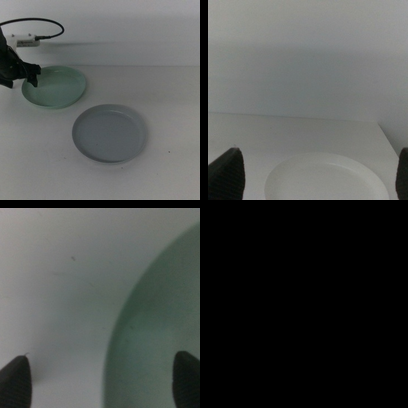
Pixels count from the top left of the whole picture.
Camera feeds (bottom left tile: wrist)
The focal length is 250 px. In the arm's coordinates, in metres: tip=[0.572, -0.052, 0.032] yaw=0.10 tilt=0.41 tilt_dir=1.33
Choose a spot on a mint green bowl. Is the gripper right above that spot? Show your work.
Mint green bowl: at (194, 313)
Going straight down, the gripper lands at: (94, 362)
Gap right in the picture: about 0.062 m
Gap up in the picture: about 0.026 m
Picture right, in the arm's axes = (cos(yaw), sin(yaw)) = (cos(0.10), sin(0.10)) = (0.995, 0.100)
Picture up, in the arm's axes = (-sin(yaw), cos(yaw)) = (-0.100, 0.995)
Move = gap right * picture right + gap up * picture up = 0.062 * (0.995, 0.100) + 0.026 * (-0.100, 0.995) = (0.059, 0.032) m
Goal = tip + move = (0.572, -0.052) + (0.059, 0.032) = (0.631, -0.020) m
Distance to move = sqrt(0.059^2 + 0.032^2) = 0.067 m
Lined up (within 0.02 m)? 0.067 >= 0.02, so no
